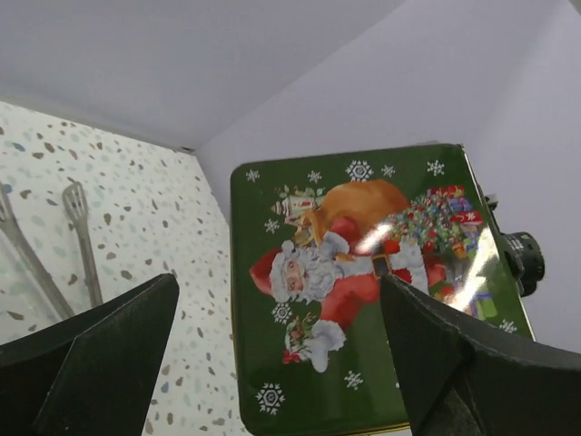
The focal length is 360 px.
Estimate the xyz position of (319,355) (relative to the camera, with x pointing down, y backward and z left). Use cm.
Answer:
(7.2, -18.8, -1.2)

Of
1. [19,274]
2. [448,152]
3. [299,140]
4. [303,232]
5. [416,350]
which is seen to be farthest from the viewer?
[299,140]

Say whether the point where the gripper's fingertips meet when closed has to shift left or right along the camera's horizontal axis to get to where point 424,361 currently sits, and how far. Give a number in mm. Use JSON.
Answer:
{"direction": "right", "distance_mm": 44}

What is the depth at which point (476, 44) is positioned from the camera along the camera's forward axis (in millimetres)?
792

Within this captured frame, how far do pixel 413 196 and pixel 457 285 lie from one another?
0.203 feet

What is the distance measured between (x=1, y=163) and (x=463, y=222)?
566 millimetres

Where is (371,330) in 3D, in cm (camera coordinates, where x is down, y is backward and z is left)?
(6.0, -19.4, -4.1)

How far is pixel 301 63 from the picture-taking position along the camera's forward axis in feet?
2.863

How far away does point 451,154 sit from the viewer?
0.244 m

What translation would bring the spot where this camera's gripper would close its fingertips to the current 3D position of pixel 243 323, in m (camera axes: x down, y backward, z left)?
(0.033, -0.048, 0.021)

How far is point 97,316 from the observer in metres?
0.094

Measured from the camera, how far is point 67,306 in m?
0.450

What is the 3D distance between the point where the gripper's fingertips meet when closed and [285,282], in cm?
5.9

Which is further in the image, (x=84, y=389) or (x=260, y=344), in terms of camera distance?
(x=260, y=344)

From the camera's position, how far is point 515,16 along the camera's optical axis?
0.765 meters

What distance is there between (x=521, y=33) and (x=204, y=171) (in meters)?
0.845

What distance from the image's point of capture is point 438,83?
0.821m

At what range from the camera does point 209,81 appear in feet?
2.510

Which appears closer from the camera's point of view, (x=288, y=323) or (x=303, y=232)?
(x=288, y=323)

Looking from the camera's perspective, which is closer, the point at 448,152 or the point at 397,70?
the point at 448,152

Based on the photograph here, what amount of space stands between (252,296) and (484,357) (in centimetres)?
14.8

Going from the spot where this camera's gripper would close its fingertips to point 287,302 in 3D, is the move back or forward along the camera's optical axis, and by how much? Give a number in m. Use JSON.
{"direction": "forward", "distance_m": 0.053}

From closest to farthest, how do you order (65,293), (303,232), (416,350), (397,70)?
(416,350) < (303,232) < (65,293) < (397,70)

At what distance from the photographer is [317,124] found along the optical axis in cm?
92.4

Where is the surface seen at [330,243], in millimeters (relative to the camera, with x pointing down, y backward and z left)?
(14, -217, -21)

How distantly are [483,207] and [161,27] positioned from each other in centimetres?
57.5

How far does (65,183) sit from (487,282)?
23.22 inches
